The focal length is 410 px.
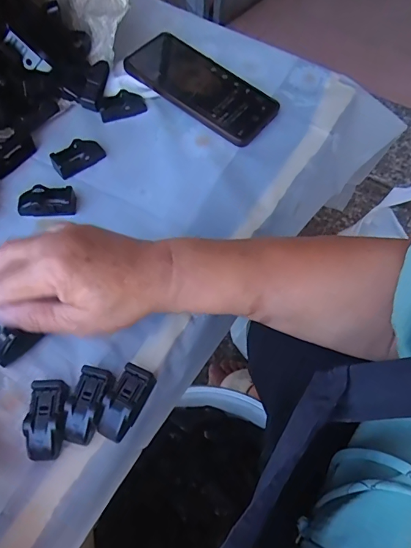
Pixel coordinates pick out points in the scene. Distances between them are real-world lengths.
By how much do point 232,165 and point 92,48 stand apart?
0.704 ft

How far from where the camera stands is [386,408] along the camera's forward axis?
0.20 m

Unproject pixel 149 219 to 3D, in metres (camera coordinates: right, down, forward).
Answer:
(-0.051, -0.050, 0.374)

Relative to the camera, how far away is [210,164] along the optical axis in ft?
1.31

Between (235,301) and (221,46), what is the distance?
14.53 inches

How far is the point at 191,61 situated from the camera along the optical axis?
1.503 ft

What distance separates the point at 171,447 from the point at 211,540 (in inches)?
4.29

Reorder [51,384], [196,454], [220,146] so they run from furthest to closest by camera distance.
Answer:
[196,454] → [220,146] → [51,384]

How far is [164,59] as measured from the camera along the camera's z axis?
1.494 ft

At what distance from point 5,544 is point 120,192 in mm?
283

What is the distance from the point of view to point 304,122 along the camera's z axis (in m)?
0.45

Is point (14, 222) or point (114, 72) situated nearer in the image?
point (14, 222)

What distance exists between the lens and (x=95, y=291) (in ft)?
0.86

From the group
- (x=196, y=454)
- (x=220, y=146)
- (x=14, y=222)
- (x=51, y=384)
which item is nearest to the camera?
(x=51, y=384)

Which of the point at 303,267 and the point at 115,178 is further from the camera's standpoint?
the point at 115,178

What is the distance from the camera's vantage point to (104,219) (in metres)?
0.38

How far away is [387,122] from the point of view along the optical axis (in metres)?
0.51

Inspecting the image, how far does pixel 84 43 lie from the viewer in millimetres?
441

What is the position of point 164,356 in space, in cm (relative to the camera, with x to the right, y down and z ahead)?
(-3.1, 6.2, 30.9)

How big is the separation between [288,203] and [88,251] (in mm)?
219

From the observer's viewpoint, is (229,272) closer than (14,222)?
Yes

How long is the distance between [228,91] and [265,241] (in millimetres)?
224

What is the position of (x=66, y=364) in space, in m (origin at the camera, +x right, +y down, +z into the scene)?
(-0.104, 0.067, 0.305)
